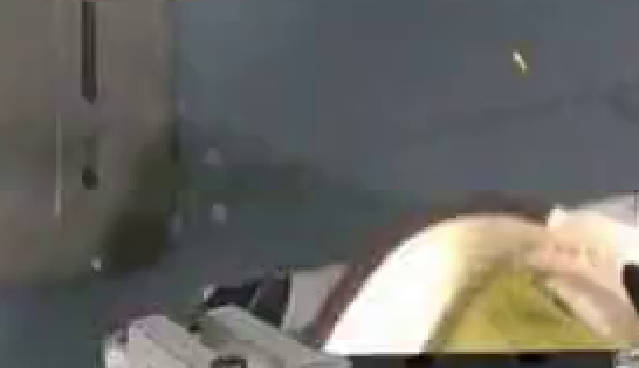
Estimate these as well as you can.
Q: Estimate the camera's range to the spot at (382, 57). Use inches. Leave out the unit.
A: 23.2
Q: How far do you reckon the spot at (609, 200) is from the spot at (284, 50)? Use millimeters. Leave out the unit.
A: 284
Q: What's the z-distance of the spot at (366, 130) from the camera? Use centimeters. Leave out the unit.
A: 59.3
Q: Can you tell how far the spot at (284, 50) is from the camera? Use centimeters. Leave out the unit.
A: 63.2
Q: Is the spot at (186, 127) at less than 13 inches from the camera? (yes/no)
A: no
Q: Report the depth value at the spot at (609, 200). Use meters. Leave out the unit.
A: 0.503
